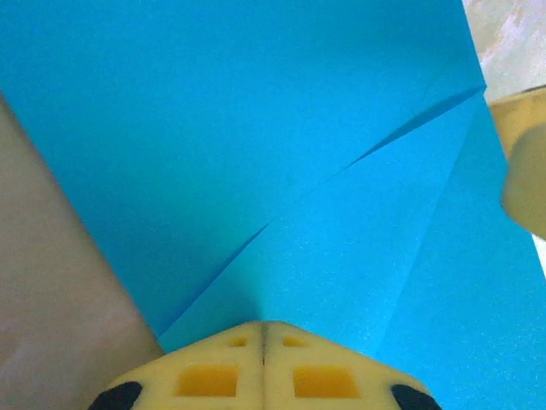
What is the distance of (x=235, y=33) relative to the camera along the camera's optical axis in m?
0.071

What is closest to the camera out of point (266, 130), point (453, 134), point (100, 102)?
point (100, 102)

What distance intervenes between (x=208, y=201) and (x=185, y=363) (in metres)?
0.029

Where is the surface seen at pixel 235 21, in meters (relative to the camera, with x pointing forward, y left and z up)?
(0.070, 0.007, 0.033)

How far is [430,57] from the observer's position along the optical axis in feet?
0.323

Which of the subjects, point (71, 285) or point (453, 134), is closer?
point (71, 285)

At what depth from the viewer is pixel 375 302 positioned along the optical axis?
0.108m

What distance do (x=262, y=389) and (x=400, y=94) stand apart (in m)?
0.074

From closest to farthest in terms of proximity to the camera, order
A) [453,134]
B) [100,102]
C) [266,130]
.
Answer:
[100,102]
[266,130]
[453,134]

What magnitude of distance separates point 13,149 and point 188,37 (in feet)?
0.105

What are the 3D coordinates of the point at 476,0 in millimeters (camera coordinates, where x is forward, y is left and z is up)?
(121, -62, 62)

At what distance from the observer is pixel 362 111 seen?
0.095 m

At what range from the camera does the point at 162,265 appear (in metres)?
0.073

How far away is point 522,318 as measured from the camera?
11.4 cm

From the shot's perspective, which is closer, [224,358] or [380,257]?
[224,358]

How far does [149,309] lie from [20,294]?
0.022 meters

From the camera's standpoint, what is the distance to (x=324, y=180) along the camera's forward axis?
0.093 meters

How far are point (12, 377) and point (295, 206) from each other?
0.198ft

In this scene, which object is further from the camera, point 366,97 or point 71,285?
point 366,97

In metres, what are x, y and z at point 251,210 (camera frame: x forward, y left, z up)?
(0.083, 0.004, -0.001)

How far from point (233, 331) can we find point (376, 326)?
44mm

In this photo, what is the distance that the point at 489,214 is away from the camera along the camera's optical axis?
0.109 meters

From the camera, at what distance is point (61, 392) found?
0.224 ft
